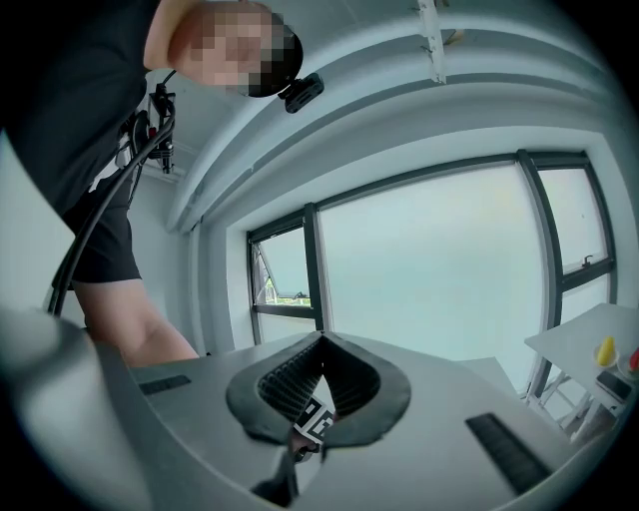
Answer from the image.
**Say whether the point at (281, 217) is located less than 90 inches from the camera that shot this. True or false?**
true

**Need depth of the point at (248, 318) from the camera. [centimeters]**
approx. 144.7 centimeters

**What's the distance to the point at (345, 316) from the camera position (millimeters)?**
approx. 1060 millimeters

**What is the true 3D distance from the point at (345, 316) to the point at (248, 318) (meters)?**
approx. 1.062 meters

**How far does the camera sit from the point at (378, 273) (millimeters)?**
approx. 956 millimeters

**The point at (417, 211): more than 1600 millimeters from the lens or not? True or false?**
false

